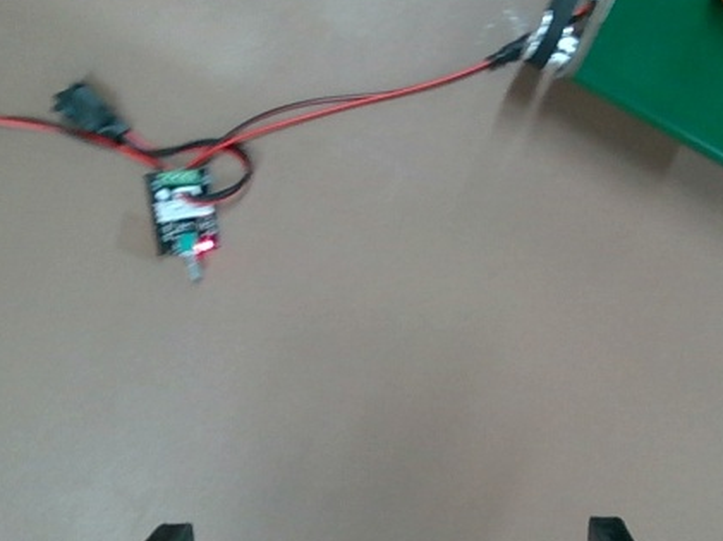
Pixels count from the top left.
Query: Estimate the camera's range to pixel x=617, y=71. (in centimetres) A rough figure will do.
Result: Around 34 cm.
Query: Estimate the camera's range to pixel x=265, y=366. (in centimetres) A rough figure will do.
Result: It's about 43 cm away.
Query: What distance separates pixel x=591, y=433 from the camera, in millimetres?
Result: 436 mm from the camera.
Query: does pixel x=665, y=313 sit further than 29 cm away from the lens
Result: yep
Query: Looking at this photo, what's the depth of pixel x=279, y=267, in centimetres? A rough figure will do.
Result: Depth: 42 cm.
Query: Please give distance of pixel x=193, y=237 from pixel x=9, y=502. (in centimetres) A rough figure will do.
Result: 21 cm
